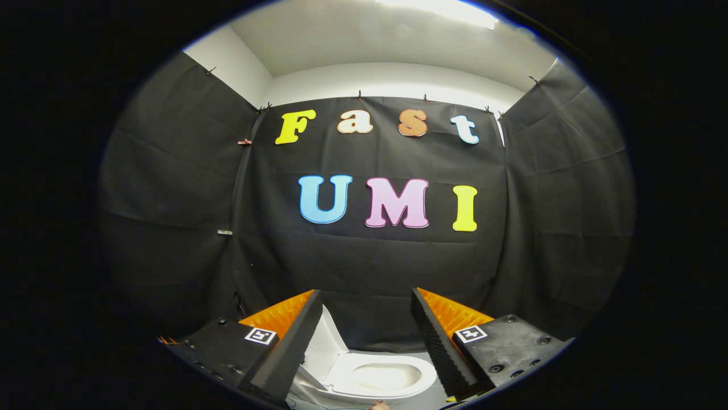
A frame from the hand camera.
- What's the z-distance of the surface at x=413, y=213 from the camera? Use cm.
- 104.6 centimetres
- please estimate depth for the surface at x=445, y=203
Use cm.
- 106.3 centimetres
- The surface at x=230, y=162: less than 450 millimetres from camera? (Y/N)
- N
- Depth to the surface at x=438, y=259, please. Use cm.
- 97.6 centimetres
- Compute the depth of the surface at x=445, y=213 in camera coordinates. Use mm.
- 1046 millimetres
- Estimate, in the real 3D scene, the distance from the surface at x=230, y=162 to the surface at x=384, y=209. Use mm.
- 1152 millimetres
